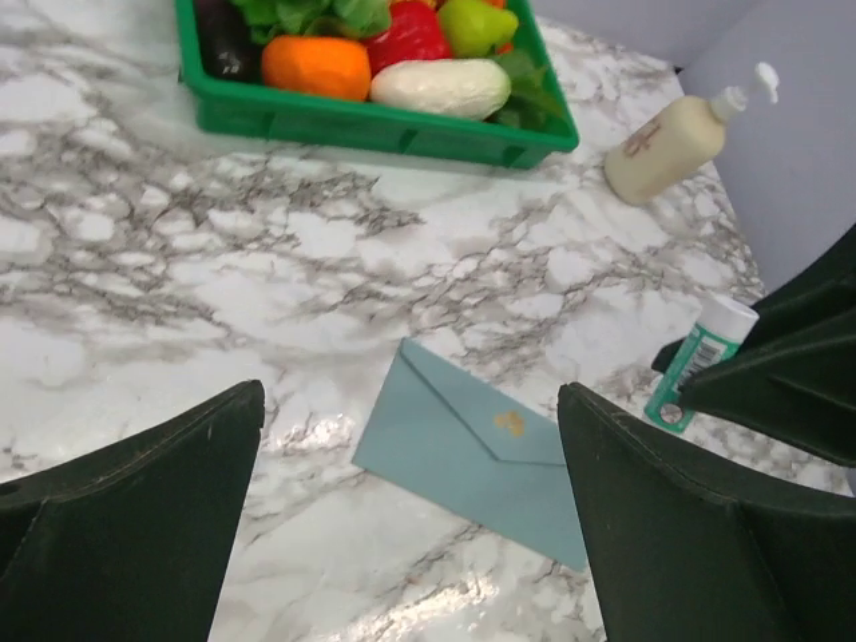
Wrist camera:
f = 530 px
Give the distance from the end effector fingertips to the green glue stick near (x=726, y=321).
About 13.9 cm.
Which way should I jog the tool to line it up with the envelope near (x=447, y=438), left or right?
That's right.
Is the envelope near (x=447, y=438) beyond where the jaws end up after a 20 cm advance along their pointing direction?
No.
